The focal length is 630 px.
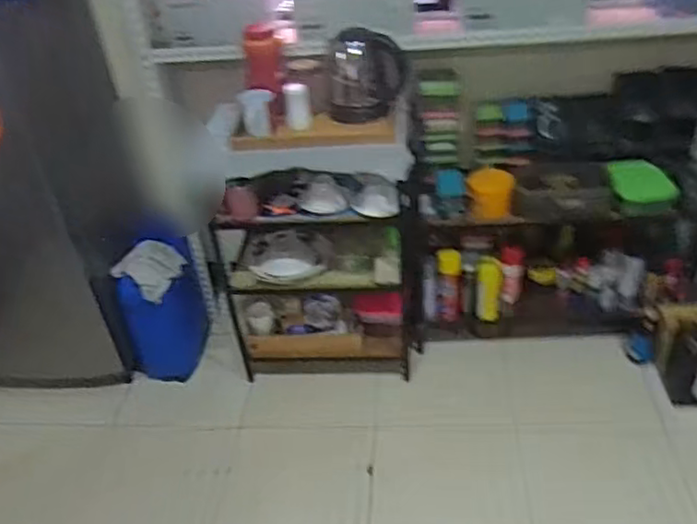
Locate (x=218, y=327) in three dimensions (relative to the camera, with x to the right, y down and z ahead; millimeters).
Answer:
(-423, 211, 2048)

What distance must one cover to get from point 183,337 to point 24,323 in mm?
453

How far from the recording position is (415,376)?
189.0cm

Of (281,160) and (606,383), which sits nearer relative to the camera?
(281,160)

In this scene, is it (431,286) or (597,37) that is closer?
(597,37)

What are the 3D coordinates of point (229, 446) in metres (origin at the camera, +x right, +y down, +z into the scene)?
(-0.330, 0.512, 1.749)

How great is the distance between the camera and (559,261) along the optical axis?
1.857 metres

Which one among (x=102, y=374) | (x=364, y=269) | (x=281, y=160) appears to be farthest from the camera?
(x=102, y=374)

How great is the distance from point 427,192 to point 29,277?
3.739 feet

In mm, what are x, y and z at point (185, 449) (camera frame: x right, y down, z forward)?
(-452, 521, 1755)

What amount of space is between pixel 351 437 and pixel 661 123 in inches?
46.50

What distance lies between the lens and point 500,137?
5.828ft

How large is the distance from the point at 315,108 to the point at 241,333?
0.675 metres

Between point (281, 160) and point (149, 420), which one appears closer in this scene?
point (281, 160)

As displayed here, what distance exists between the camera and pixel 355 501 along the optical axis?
156.0 cm

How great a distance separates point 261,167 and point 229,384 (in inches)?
27.98

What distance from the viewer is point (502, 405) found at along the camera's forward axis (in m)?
1.959

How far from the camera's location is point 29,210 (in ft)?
5.433

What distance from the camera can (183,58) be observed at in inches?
63.38

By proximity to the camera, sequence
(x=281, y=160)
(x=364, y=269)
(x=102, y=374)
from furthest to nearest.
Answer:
(x=102, y=374) → (x=364, y=269) → (x=281, y=160)

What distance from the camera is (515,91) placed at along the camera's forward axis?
1723 millimetres

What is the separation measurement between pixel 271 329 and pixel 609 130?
1.101 meters

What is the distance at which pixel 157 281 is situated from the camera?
1814mm
